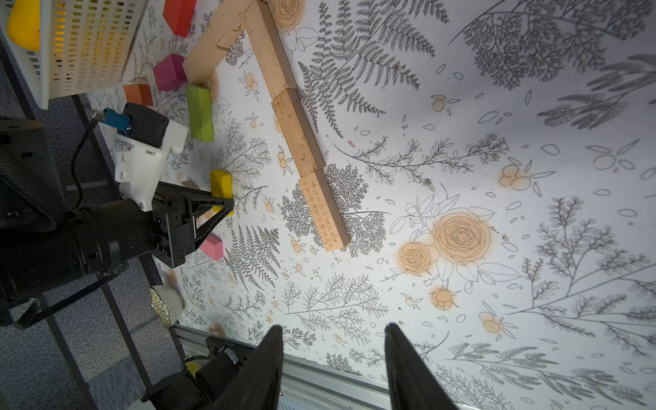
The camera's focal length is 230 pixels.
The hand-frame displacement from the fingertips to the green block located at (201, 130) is 6.8 in to the left, 1.5 in up and 9.8 in forward.
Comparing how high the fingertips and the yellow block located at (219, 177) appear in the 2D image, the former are lower.
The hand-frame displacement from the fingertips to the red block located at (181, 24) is 7.3 in to the left, 5.8 in up and 10.9 in forward.
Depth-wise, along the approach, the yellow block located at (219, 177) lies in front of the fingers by 9.1 in.
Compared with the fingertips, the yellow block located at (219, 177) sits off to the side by 6.0 in to the left.
